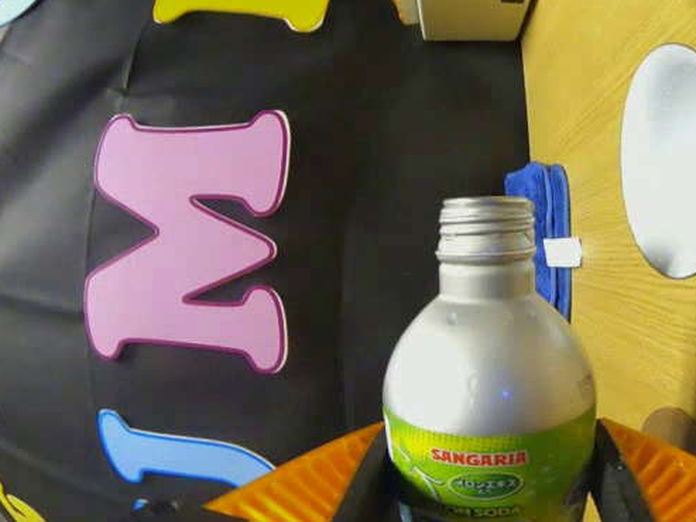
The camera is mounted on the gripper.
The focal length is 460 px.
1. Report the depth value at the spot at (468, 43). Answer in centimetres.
About 59.0 cm.
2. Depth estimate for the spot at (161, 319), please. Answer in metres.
It's about 0.546 m away.
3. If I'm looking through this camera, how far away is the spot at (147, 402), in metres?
About 0.545 m from the camera.
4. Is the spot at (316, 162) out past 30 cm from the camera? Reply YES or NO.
YES
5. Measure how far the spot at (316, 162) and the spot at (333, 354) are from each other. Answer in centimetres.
It comes to 27.2 cm.
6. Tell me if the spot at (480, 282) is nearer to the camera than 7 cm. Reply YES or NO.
NO
